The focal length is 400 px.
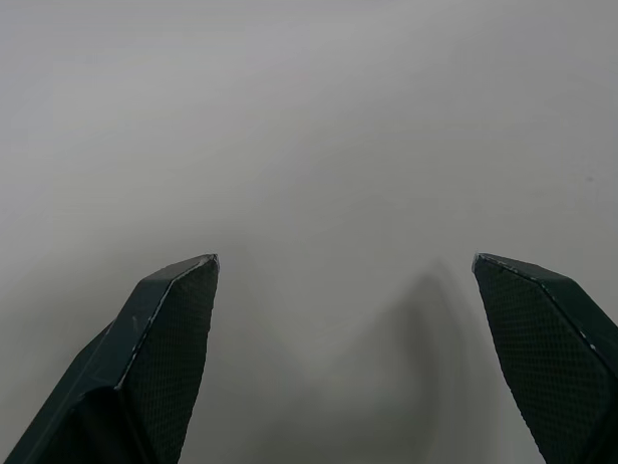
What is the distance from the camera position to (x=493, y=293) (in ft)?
0.297

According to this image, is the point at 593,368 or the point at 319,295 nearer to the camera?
the point at 593,368

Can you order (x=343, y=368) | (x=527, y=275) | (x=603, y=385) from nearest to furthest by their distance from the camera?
(x=603, y=385)
(x=527, y=275)
(x=343, y=368)

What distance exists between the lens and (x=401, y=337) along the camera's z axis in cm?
10.6

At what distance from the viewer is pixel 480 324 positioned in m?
0.106

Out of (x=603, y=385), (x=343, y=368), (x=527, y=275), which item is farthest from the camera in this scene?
(x=343, y=368)

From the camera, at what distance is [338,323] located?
0.110 m

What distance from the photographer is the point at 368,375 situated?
10.2 centimetres

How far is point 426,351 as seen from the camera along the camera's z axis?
0.341 feet

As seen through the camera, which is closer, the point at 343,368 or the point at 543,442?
the point at 543,442

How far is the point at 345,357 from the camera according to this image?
10.5 cm

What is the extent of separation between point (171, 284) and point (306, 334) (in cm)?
4.7

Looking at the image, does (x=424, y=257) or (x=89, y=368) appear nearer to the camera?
(x=89, y=368)

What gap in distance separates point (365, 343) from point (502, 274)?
4.0 cm

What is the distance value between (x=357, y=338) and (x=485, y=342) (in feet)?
0.109

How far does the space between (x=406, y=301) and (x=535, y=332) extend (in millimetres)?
41

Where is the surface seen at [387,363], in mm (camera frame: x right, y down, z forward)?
(21, 34, 103)

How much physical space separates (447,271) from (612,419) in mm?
60

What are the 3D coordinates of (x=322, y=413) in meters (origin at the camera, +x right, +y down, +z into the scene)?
(0.003, 0.045, 0.097)

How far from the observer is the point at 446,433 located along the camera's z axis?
9.2cm

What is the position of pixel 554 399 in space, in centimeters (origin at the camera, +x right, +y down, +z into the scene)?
(4.3, 2.9, 6.8)

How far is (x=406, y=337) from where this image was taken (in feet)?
0.349

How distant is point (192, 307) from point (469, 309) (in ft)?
0.242
